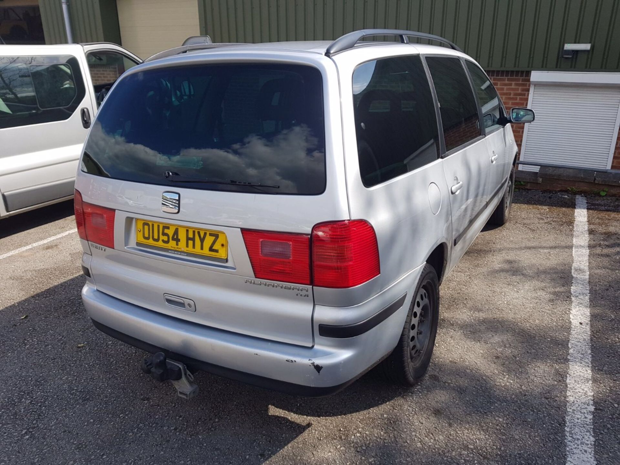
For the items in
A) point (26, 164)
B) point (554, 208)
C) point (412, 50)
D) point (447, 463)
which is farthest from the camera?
point (554, 208)

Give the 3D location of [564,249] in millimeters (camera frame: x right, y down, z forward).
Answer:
(2532, 165, 5094)

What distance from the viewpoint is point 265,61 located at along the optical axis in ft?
7.49

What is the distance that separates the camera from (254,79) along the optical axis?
2299 mm

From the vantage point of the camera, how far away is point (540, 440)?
2.53m

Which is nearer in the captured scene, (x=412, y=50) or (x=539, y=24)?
(x=412, y=50)

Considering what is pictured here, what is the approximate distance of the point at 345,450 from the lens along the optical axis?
250 centimetres

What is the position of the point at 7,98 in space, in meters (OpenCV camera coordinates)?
(-3.15, -1.39, 5.34)

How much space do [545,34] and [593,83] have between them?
0.95m

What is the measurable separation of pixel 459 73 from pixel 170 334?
107 inches

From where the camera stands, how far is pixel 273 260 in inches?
83.9

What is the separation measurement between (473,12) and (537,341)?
19.2 ft

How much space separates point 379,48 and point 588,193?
567 cm

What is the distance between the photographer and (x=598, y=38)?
6.95 meters

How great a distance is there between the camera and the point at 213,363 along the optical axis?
234 cm

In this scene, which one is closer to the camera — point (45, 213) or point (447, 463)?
point (447, 463)

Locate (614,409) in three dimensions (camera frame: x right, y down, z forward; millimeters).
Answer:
(1630, 948, 2742)

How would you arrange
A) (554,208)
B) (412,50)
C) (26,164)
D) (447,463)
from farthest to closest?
1. (554,208)
2. (26,164)
3. (412,50)
4. (447,463)

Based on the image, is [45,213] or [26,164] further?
[45,213]

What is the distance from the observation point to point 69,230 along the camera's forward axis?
5832mm

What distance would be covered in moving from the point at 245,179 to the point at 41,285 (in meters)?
3.08

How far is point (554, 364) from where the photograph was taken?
315cm

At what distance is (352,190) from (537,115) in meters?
6.83
